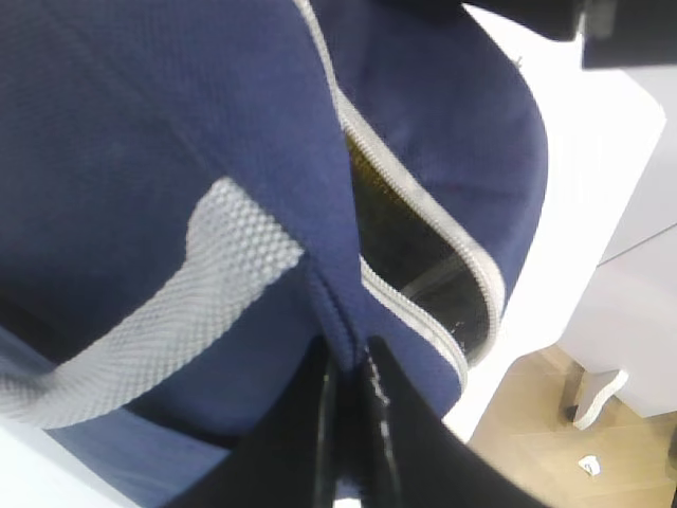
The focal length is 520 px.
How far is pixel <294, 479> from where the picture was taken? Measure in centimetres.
I'd estimate 6.6 centimetres.
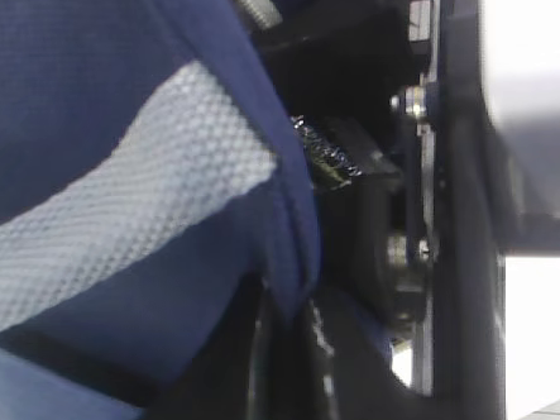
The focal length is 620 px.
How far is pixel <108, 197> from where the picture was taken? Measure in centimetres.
I'd estimate 9.8 centimetres.
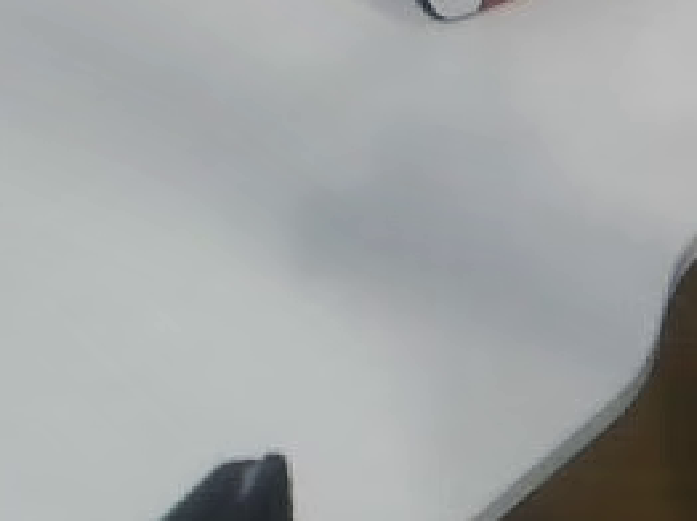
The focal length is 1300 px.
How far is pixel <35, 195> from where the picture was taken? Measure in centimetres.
I'd estimate 37.6 centimetres.
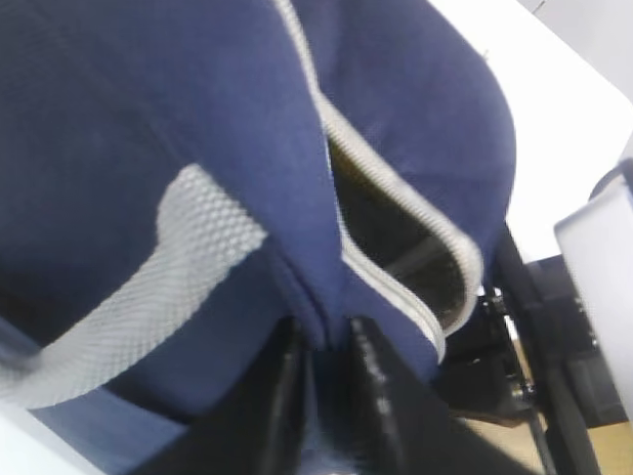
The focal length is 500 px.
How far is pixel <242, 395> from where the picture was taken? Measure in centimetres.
I'd estimate 8.4 centimetres.
